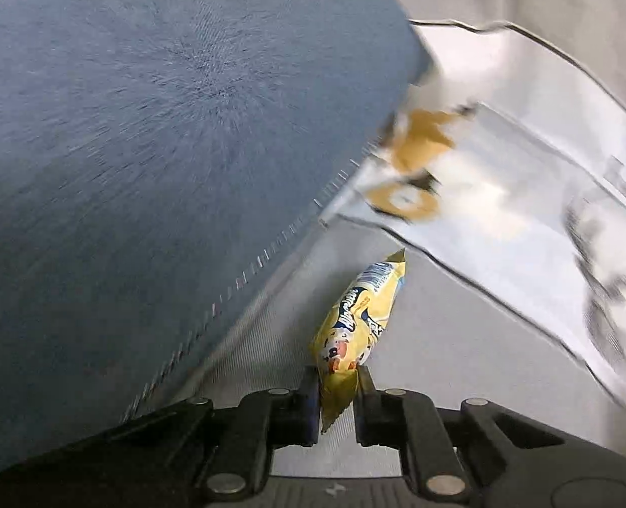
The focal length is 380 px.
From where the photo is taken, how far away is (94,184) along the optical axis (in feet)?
0.255

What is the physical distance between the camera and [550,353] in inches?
9.39

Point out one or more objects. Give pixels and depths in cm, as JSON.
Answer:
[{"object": "grey sheet", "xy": [449, 351], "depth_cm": 22.1}, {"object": "blue cushion", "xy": [148, 150], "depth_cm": 9.0}, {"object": "white printed cloth", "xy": [525, 211], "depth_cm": 34.7}, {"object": "yellow snack packet", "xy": [356, 326], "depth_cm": 14.6}]

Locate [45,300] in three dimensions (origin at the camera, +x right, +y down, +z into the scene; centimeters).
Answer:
(-6.3, 0.9, 7.0)

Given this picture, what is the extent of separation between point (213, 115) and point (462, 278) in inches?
8.59

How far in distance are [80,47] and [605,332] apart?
41.6 cm

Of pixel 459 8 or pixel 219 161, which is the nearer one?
pixel 219 161

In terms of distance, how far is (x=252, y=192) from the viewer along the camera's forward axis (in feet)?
0.464

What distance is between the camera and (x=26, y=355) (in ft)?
0.220

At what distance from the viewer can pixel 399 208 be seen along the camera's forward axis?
299 mm

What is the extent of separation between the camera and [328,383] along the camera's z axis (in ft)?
0.433

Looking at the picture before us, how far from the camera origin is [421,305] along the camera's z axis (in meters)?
0.240

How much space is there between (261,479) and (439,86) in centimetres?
27.5

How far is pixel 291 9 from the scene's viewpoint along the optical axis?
0.467 feet

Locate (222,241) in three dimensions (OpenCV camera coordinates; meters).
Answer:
(-0.034, -0.005, 0.139)

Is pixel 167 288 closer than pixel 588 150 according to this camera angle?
Yes

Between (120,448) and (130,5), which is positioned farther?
(130,5)

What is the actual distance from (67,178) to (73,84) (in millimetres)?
25
